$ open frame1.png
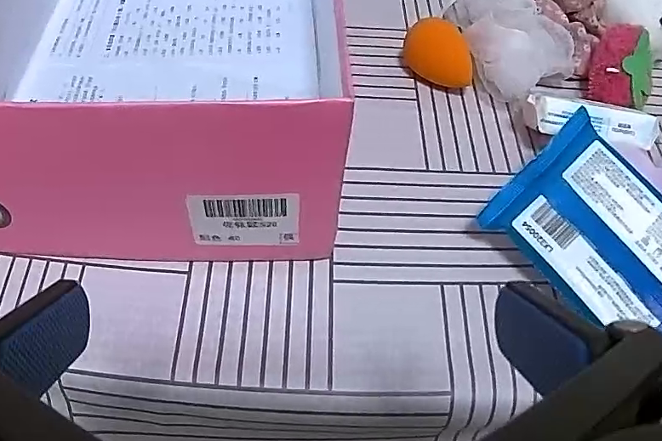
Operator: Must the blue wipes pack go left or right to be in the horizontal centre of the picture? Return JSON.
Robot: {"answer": "left"}
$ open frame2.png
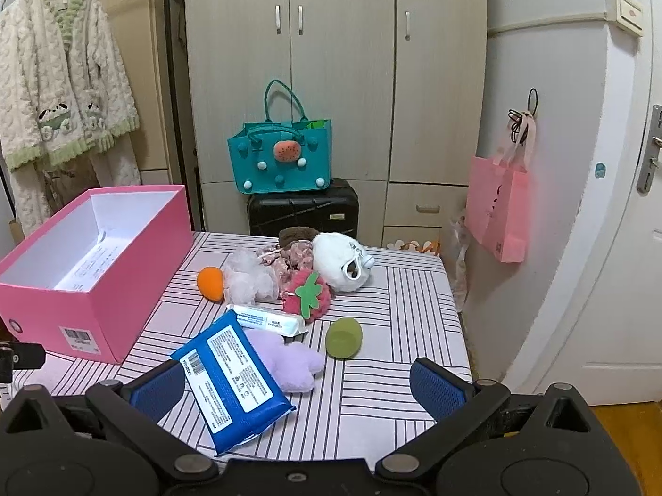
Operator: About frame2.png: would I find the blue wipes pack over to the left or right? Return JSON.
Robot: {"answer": "left"}
